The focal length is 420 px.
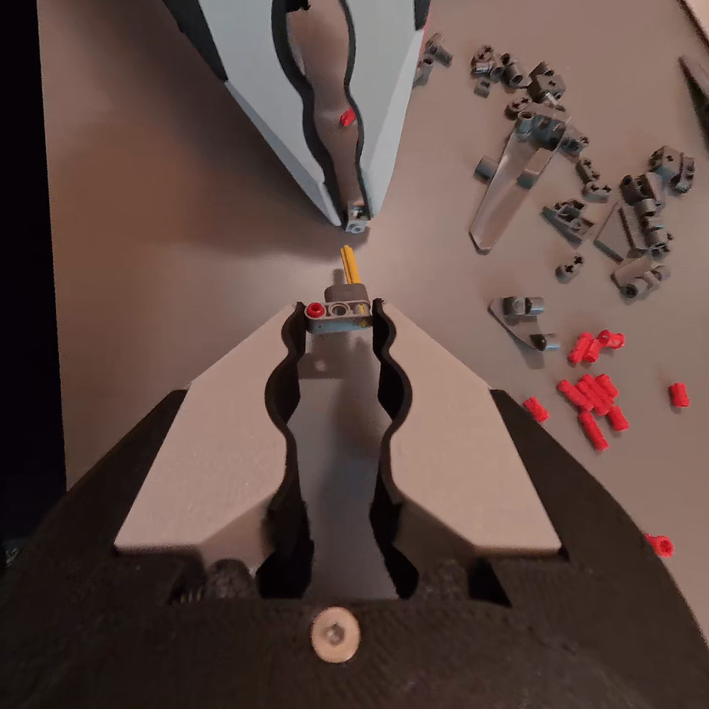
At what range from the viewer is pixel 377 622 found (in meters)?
0.051

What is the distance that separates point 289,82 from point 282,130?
15 millimetres

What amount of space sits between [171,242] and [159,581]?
0.134 meters

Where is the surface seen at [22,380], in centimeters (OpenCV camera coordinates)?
(-19.5, 1.5, 23.6)

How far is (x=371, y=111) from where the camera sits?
138 mm

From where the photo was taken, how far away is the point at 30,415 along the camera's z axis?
253 millimetres

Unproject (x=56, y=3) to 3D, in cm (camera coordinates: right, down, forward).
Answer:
(-13.4, -15.8, 17.8)

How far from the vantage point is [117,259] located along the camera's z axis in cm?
15.2

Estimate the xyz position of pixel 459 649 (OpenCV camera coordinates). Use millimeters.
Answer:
(12, 34, 50)

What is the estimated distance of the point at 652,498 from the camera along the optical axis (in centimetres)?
17.2

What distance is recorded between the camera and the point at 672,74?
25.9 centimetres

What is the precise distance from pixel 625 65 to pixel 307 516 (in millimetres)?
310

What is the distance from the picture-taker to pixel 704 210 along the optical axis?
0.229 meters

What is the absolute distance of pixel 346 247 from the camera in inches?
6.27

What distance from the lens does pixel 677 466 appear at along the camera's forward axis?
179 millimetres
